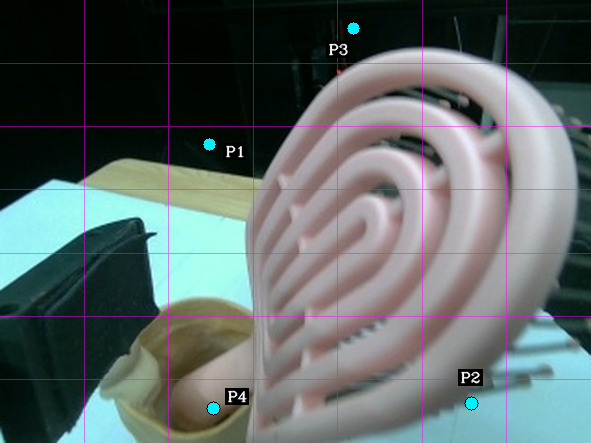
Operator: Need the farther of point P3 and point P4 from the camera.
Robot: point P3
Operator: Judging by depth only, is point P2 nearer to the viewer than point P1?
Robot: Yes.
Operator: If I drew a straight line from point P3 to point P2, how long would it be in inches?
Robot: Best guess: 69.5 in.
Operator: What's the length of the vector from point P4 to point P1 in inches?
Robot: roughly 56.4 in
